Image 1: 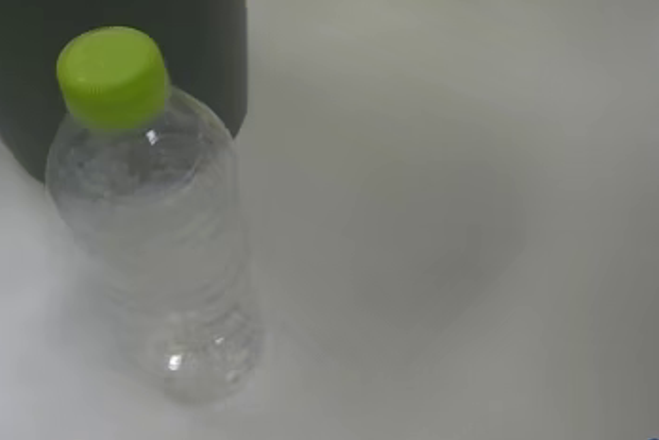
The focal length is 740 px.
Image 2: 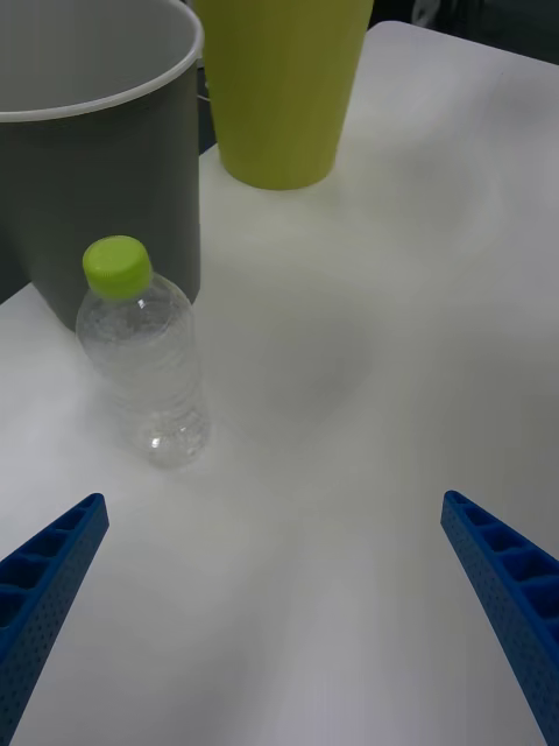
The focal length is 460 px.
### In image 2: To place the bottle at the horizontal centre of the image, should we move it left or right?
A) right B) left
A

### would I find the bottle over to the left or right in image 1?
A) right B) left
B

